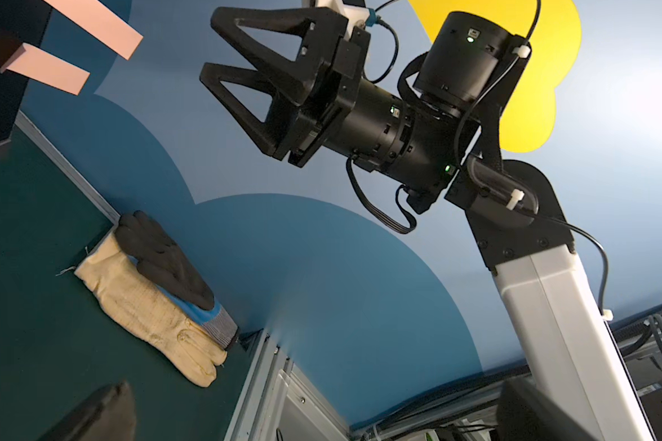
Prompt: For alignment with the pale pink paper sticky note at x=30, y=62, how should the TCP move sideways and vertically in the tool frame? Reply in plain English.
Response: Go 178 millimetres to the left and 39 millimetres up.

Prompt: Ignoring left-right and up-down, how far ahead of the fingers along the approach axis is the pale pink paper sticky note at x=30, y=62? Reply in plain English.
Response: Still 175 millimetres.

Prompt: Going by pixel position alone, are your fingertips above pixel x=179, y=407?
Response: Yes.

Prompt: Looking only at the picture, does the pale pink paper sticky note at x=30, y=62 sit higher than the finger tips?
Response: Yes.

